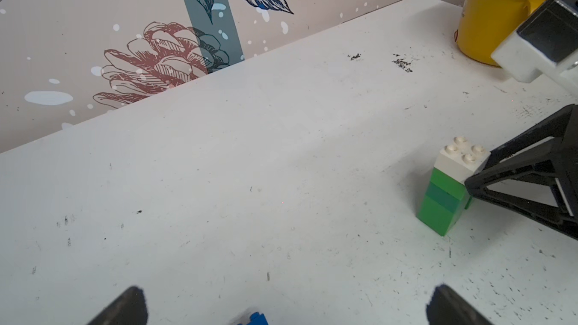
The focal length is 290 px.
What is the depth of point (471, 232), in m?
0.308
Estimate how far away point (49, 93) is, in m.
0.511
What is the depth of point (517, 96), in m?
0.455
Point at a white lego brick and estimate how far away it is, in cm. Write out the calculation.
Location: (463, 157)
Edge pixels: (450, 176), (470, 143)
Size in pixels = √((470 − 450)² + (176 − 143)²) = 39 px
Actual size ≈ 3.5 cm
Depth = focal length × actual size / size in pixels = 290 × 3.5 / 39 = 26.0 cm
